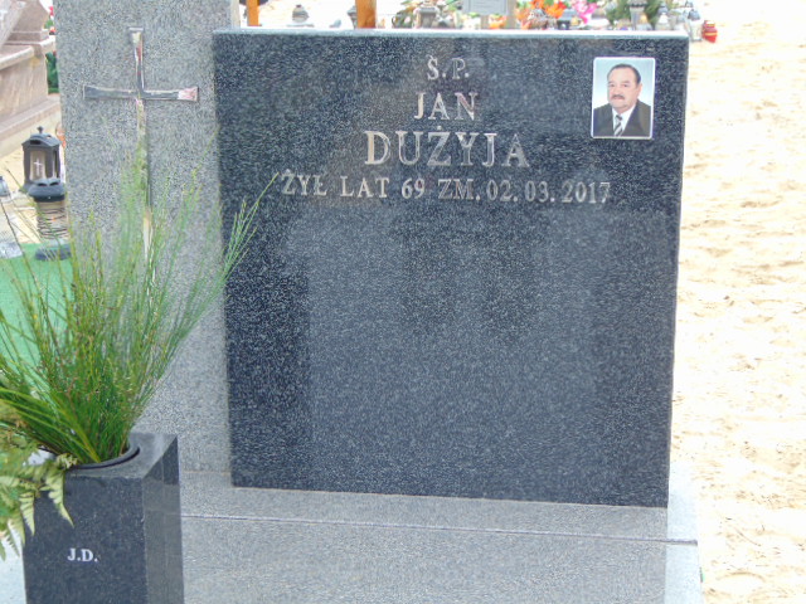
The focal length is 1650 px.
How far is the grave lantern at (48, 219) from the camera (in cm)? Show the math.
Edge pixels: (45, 178), (51, 260)
Physical size ≈ 28.5 cm
Apparent size = √((51 − 45)² + (260 − 178)²) = 82 px
Distance = focal length × physical size ÷ apparent size = 1650 × 28.5 ÷ 82 = 573.5 cm
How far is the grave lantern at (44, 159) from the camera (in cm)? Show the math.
Edge pixels: (41, 127), (23, 192)
Physical size ≈ 26.7 cm
Apparent size = √((41 − 23)² + (192 − 127)²) = 67 px
Distance = focal length × physical size ÷ apparent size = 1650 × 26.7 ÷ 67 = 657.5 cm
